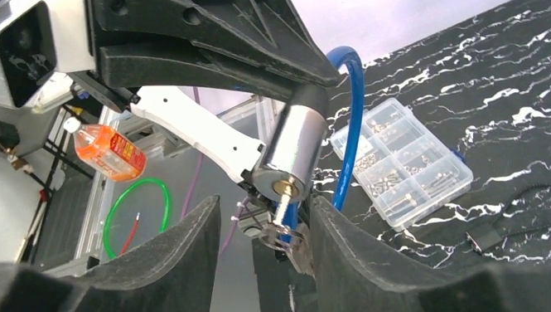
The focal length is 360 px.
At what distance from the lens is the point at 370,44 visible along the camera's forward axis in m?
0.77

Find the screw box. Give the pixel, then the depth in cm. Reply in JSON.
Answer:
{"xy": [402, 162], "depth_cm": 55.6}

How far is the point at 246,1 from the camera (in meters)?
0.19

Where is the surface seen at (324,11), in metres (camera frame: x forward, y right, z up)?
(0.711, 0.096, 0.286)

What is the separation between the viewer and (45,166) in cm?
245.1

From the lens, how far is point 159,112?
19.45 inches

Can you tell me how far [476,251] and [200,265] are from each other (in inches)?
19.81

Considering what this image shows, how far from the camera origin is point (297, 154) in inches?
5.93

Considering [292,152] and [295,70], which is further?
[295,70]

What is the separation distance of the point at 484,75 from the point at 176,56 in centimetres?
60.3

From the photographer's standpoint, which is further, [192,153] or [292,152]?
[192,153]

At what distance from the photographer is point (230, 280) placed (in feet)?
0.28

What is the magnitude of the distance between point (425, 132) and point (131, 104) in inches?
17.25

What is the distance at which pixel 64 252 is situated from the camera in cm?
209.0

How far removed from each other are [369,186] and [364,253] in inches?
19.21

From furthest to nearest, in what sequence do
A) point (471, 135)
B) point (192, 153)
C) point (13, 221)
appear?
point (13, 221), point (192, 153), point (471, 135)

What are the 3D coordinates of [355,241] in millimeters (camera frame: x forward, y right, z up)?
(95, 21, -22)

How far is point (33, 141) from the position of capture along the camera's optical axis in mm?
2127
